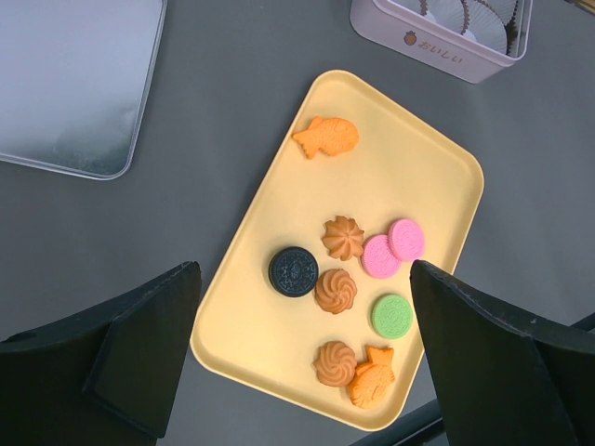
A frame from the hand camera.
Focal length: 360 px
If the speckled orange cookie at 368,387 is the target, is a rightward correction in the camera view the wrong move?
no

Treating the image as a 2D array with row 0 at the bottom, is the speckled orange cookie at 368,387 in a lower-numbered row than the pink cookie at 378,262?
yes

With y growing downward, would a filter keeping objects whose y is smaller than the y of the pink cookie at 378,262 keep the speckled orange cookie at 368,387?
no

